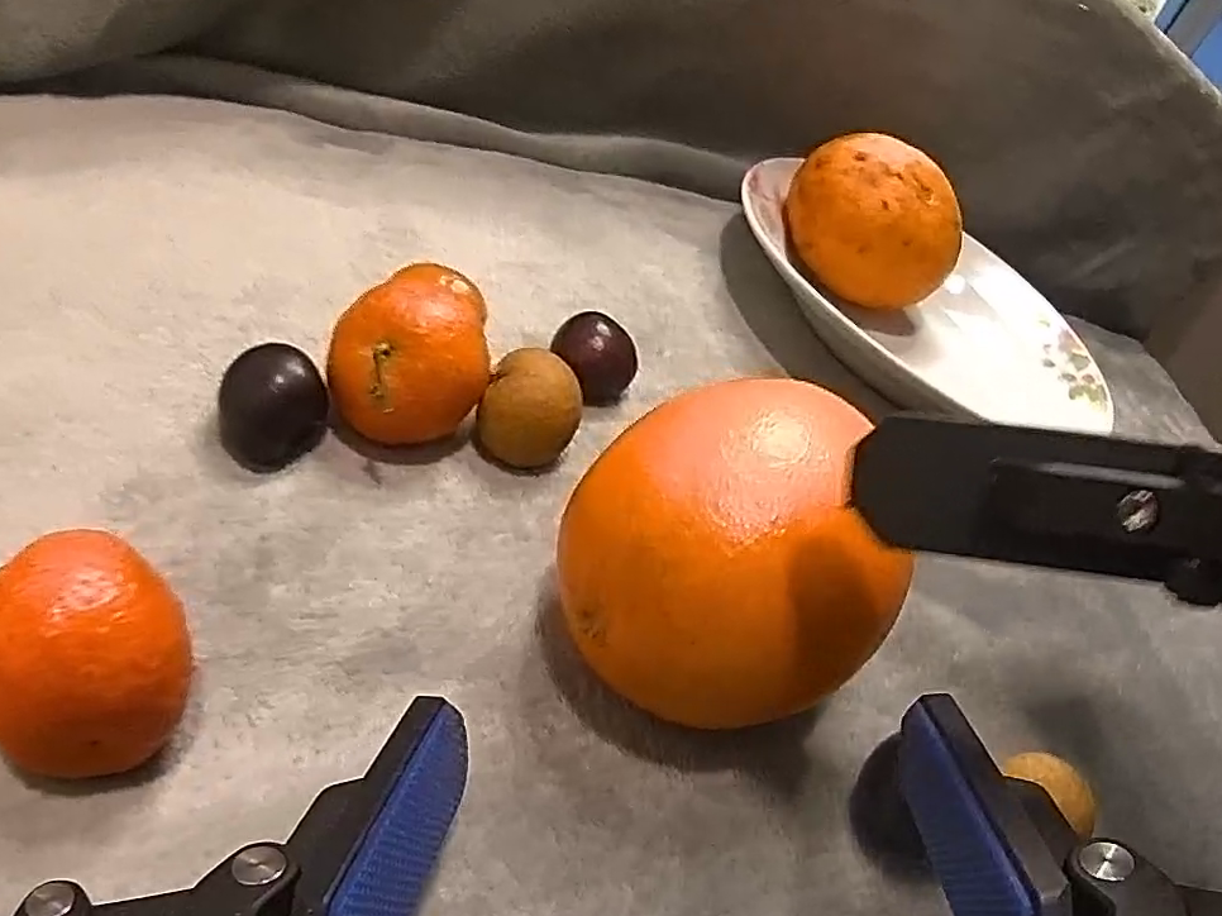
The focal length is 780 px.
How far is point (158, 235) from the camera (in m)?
0.171
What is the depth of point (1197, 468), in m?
0.081
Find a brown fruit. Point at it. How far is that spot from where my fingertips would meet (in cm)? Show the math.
Where the fingertips would meet: at (686, 706), depth ~ 13.1 cm
Brown fruit: at (529, 409), depth ~ 17.0 cm
Ahead = object depth - fingertip depth = 17.0 - 13.1 = 3.9 cm
Right of the fingertips ~ -3.5 cm
Down from the fingertips ~ -5.6 cm
Total distance = sqrt(ahead**2 + right**2 + down**2) = sqrt(3.9**2 + (-3.5)**2 + (-5.6)**2) = 7.7 cm
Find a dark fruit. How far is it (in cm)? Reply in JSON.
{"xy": [270, 391], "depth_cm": 14.2}
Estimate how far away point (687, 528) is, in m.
0.122
